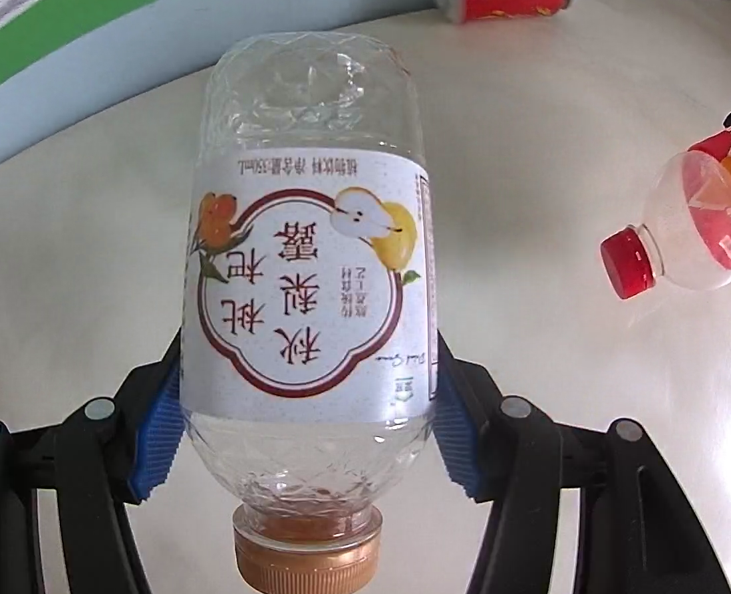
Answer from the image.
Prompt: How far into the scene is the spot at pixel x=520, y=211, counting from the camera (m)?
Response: The depth is 0.221 m.

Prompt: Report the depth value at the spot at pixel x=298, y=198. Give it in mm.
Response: Roughly 81 mm.

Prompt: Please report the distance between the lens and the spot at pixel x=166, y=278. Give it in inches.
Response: Looks like 8.9 in.

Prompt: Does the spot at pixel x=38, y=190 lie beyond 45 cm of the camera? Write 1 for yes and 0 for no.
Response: 0

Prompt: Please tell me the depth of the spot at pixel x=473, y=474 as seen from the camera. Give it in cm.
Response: I'd say 8.1 cm.

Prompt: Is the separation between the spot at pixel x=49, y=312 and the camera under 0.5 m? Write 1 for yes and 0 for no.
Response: 1

